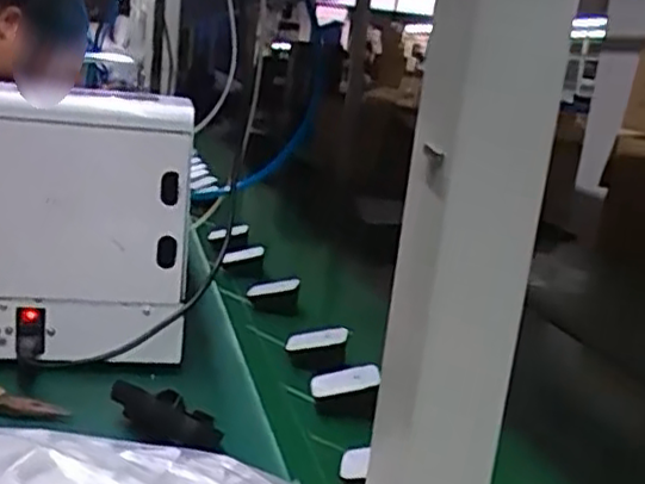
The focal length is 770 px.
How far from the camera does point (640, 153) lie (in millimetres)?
1984

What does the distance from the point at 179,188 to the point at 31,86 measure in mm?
802

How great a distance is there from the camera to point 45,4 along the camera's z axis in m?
1.41

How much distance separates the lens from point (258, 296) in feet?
3.62

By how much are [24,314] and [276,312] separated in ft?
1.29

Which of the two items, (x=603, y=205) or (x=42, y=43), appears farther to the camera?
(x=603, y=205)

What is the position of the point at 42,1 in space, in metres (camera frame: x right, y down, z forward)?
(-0.516, -0.442, 1.411)

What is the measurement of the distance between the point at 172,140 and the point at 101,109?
8.0cm

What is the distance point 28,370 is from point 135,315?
0.12m

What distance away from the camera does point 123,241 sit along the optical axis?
2.642 feet

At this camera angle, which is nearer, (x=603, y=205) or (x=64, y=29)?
(x=64, y=29)

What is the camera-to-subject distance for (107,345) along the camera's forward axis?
0.79m

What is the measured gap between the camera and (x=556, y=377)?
1.69 meters

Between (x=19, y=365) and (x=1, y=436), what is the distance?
309mm

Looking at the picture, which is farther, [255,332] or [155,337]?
[255,332]

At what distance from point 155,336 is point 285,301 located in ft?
0.98

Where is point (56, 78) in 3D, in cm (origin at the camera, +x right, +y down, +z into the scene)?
(-49.1, -30.3, 141.7)

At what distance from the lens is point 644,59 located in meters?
1.91

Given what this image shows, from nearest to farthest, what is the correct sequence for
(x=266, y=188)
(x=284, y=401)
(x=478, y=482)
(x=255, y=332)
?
1. (x=478, y=482)
2. (x=284, y=401)
3. (x=255, y=332)
4. (x=266, y=188)

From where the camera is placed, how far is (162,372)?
32.18 inches

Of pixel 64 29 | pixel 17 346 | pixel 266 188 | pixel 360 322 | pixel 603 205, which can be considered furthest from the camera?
pixel 603 205

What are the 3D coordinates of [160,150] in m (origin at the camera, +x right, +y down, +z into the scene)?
(-0.162, -0.091, 0.769)

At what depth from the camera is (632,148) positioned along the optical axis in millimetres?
2029
